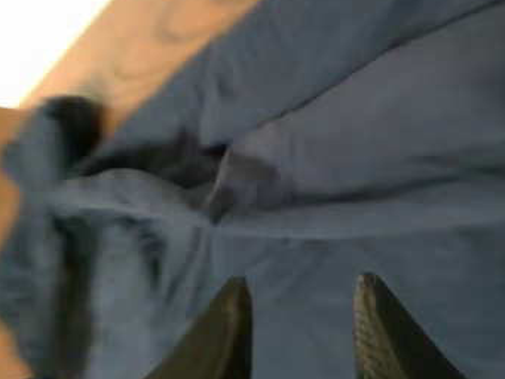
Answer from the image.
Input: Where's the navy fabric seen at (x=453, y=153) relative to the claw, left or right?
Output: right
Input: How deep is the navy fabric seen at (x=453, y=153) relative to the fingertips, in the gripper's pointing direction? I need it in cm.
Output: 8.6
